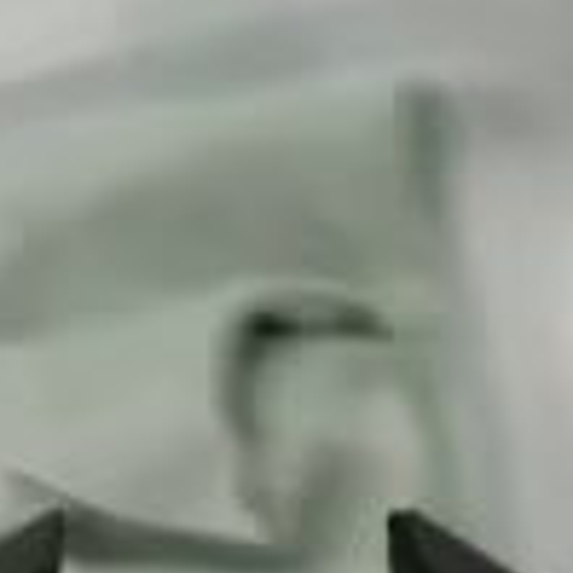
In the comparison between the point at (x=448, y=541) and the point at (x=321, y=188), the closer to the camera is the point at (x=448, y=541).
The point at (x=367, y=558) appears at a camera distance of 9.8 inches.
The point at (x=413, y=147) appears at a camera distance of 8.4 inches.
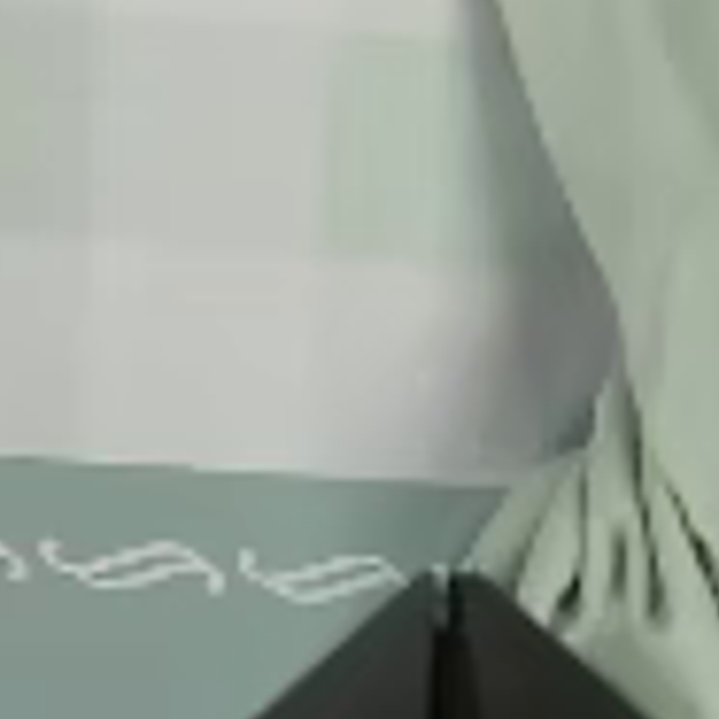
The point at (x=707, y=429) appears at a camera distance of 13.0 inches.
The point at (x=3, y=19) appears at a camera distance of 12.5 inches.
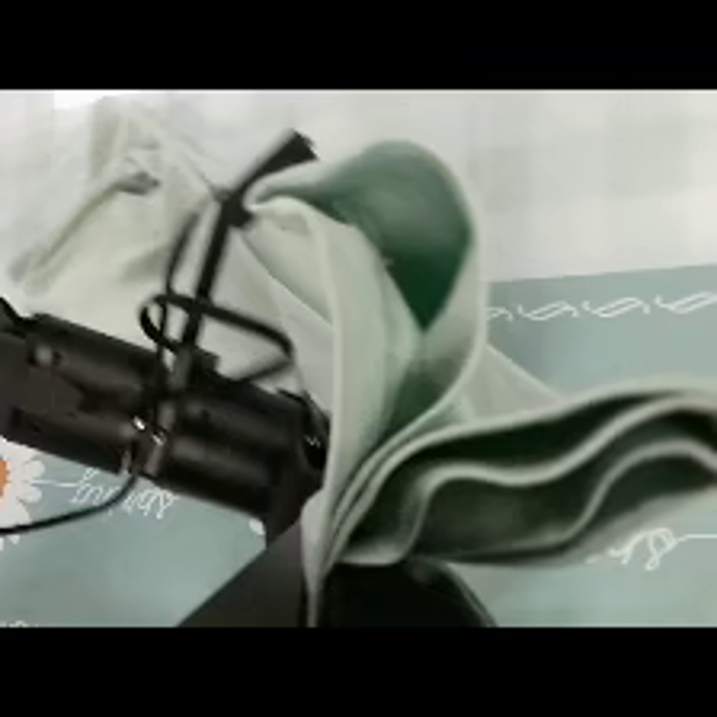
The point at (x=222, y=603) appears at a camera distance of 5.5 inches.
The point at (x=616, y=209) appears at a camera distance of 15.4 inches.
